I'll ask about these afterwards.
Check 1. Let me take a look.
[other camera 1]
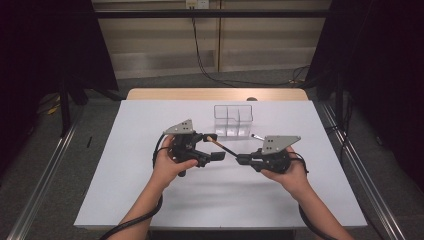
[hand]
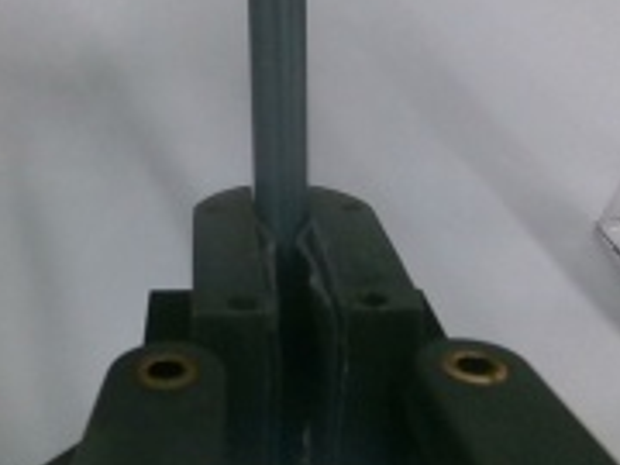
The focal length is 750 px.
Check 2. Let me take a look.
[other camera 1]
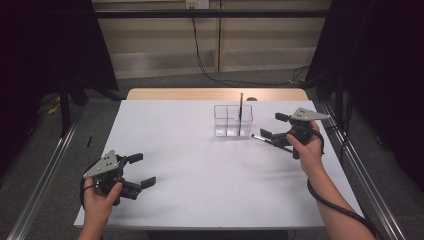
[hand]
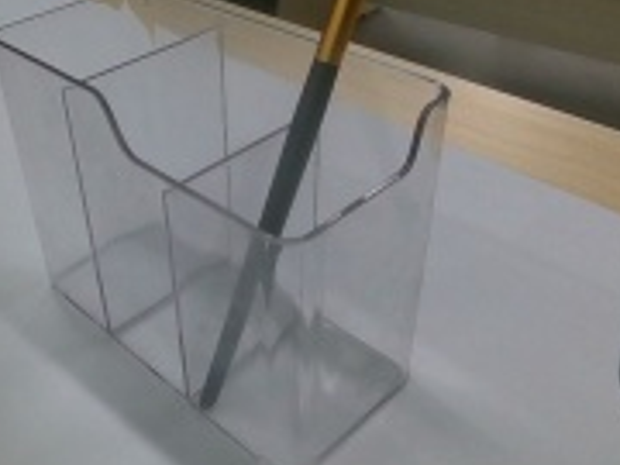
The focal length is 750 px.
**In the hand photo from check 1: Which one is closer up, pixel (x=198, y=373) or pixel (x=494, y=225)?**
pixel (x=198, y=373)

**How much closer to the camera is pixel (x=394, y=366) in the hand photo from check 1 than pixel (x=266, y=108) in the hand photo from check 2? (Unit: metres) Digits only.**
0.160

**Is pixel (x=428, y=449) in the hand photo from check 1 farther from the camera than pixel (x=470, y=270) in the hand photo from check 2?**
no

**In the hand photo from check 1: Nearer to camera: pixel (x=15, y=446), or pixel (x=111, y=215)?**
pixel (x=15, y=446)

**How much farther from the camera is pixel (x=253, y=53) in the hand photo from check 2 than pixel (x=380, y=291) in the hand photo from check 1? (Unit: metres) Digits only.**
0.147

